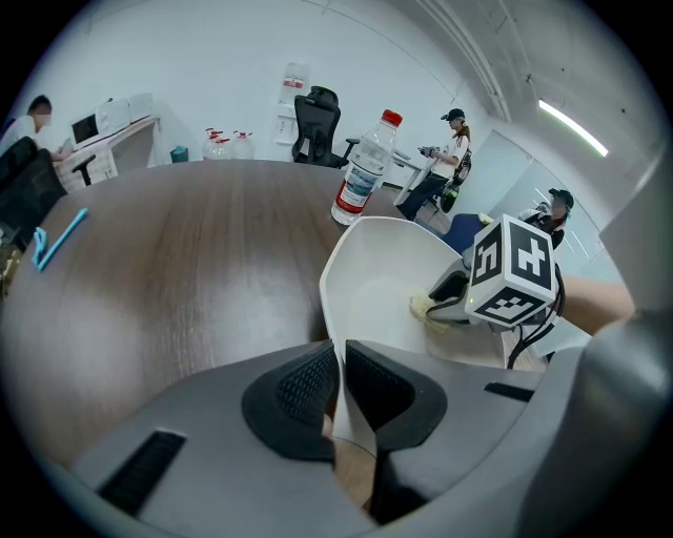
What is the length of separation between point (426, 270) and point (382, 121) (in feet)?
0.88

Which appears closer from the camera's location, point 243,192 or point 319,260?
point 319,260

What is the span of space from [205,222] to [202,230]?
21 millimetres

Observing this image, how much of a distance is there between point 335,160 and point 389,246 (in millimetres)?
1815

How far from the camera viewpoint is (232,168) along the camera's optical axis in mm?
336

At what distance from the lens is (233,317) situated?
0.527 feet

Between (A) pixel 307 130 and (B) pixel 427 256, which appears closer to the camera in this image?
(B) pixel 427 256

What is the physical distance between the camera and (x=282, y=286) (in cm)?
20.6

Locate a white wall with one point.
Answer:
[211,64]

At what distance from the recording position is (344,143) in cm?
212.5

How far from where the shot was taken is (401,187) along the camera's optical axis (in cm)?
322.9

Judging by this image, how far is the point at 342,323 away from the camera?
0.19 meters

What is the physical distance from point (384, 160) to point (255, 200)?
0.26 meters

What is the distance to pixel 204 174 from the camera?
11.30 inches

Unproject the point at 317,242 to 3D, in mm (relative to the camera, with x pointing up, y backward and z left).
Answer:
(43, -275, 38)

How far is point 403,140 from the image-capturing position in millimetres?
2386

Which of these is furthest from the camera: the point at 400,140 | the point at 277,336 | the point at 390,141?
the point at 400,140

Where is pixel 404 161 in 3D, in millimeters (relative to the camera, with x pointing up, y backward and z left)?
(1305, -1679, -811)
